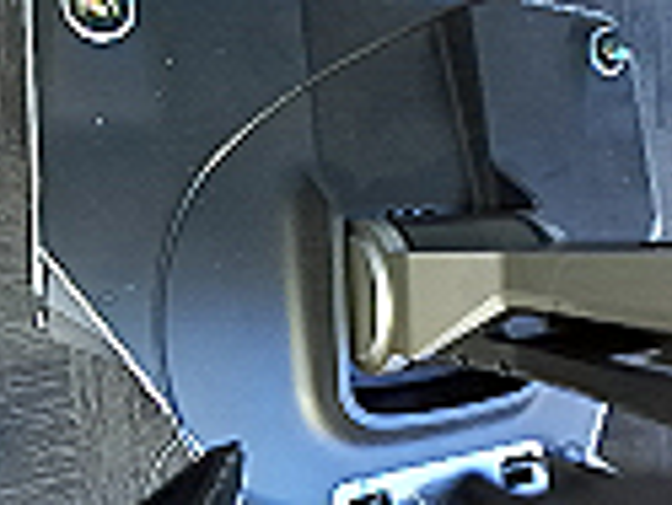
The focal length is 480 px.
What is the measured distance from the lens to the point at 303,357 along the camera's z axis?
1.291 feet

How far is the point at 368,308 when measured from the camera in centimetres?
36.1

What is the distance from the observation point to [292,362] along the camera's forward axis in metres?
0.39

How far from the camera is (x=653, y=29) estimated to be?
104.5cm

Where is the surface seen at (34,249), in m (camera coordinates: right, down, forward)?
(-0.221, -0.002, 0.340)

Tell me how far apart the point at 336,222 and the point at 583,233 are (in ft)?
1.01

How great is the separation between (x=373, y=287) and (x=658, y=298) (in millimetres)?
179

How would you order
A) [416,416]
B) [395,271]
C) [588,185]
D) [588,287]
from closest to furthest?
[588,287] → [395,271] → [416,416] → [588,185]

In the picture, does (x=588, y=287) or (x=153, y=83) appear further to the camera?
(x=153, y=83)

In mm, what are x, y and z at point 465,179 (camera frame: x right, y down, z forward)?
(136, -77, 524)

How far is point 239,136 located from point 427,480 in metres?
0.34

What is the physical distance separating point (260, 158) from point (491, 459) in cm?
35.0

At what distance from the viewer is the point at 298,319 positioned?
0.40 m

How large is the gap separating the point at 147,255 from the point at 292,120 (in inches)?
6.76

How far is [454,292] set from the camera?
11.74 inches

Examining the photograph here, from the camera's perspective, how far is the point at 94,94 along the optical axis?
36.8 cm

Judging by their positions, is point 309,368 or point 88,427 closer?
point 309,368

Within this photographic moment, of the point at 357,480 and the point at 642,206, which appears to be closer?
the point at 357,480

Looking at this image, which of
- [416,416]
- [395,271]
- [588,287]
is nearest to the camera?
[588,287]

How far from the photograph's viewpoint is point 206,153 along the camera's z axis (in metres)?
0.40

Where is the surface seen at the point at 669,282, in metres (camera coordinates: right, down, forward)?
(0.138, 0.012, 0.208)

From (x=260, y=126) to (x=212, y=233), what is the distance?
4.10 inches

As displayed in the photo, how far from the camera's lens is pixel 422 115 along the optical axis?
0.52 m
